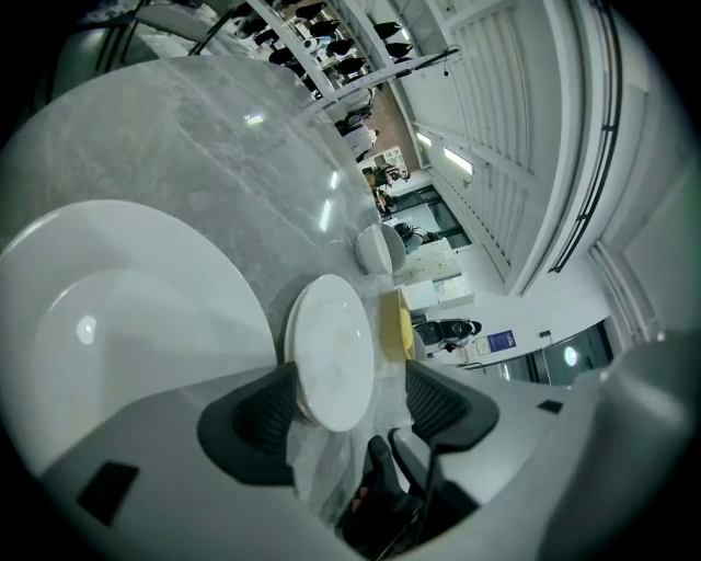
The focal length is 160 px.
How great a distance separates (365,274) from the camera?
0.324 meters

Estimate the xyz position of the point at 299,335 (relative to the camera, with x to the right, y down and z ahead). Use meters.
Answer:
(-0.036, 0.038, 0.112)

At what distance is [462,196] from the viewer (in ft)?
11.689

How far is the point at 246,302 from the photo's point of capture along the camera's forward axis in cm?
8.9

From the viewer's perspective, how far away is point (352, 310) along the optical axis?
204mm

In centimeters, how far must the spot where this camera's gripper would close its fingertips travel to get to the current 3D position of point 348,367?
6.9

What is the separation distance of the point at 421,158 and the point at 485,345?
17.619ft

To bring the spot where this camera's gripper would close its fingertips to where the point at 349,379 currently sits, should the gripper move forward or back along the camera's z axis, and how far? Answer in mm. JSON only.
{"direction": "forward", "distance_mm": 50}

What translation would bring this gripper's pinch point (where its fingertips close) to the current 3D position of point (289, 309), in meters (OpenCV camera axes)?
(-0.057, -0.031, 0.020)

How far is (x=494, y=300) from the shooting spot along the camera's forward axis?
2.374 metres

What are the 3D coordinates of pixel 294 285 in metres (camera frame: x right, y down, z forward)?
(-0.050, 0.002, 0.142)

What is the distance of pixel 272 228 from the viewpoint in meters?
0.134

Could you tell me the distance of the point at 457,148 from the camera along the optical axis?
253.9 cm

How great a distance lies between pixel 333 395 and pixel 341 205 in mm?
311

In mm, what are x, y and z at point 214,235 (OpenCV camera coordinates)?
(-85, -30, 84)

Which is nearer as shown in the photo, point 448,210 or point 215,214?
point 215,214

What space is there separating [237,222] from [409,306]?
2.832 m

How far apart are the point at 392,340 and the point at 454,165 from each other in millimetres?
4787

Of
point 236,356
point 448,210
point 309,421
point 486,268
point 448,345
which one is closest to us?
point 236,356

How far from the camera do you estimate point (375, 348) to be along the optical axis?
0.891 ft

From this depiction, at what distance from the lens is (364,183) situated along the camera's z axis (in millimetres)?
654

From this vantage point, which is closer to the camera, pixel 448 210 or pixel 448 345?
pixel 448 345

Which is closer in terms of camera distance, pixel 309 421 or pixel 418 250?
pixel 309 421

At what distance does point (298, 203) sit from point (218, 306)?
15.2 centimetres

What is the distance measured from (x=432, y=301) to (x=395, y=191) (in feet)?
11.952

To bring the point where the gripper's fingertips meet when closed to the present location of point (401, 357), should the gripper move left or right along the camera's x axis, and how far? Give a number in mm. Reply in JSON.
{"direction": "right", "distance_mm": 92}

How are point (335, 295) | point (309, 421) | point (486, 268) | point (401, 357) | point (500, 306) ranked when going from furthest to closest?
point (486, 268) → point (500, 306) → point (401, 357) → point (335, 295) → point (309, 421)
